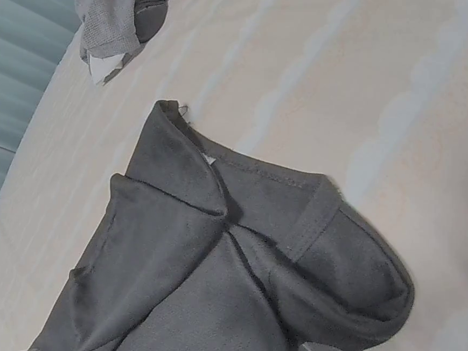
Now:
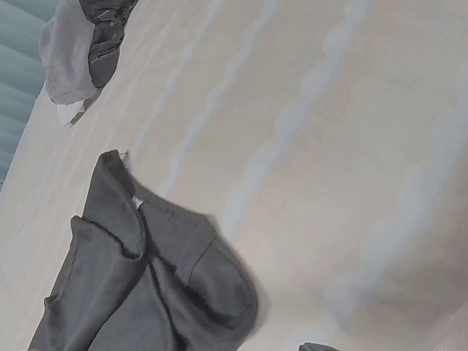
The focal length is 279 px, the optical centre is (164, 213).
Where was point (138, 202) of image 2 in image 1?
[209, 158]
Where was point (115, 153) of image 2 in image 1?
[173, 104]
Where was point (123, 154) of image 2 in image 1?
[182, 107]
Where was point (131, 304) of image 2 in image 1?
[201, 284]
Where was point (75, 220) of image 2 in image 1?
[115, 178]
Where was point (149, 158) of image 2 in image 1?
[222, 110]
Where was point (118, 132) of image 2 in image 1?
[172, 84]
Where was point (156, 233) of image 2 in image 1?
[239, 196]
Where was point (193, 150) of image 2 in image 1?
[292, 99]
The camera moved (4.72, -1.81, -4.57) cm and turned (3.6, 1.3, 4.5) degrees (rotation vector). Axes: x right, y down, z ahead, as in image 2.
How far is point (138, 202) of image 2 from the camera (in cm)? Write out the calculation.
In image 1: (209, 158)
Lens distortion: small
Corrected for the turn = (209, 158) rotated by (-3.6, -1.3, -4.5) degrees = (198, 173)
Shift in x = 198 - 138 = 60 px
Pixels from centre = 198 - 164 = 34 px
Depth = (focal length · move right - pixels from centre · move ahead) / shift = (279 · 4.72 - 34 · (-4.57)) / 60 = (1316.88 - (-155.38)) / 60 = 1472.26 / 60 = 24.5 cm
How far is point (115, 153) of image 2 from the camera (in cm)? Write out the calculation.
In image 1: (173, 104)
Lens distortion: small
Corrected for the turn = (173, 104) rotated by (-3.6, -1.3, -4.5) degrees = (159, 124)
Shift in x = 159 - 115 = 44 px
Pixels from centre = 159 - 164 = -5 px
Depth = (focal length · move right - pixels from centre · move ahead) / shift = (279 · 4.72 - (-5) · (-4.57)) / 44 = (1316.88 - 22.85) / 44 = 1294.03 / 44 = 29.4 cm
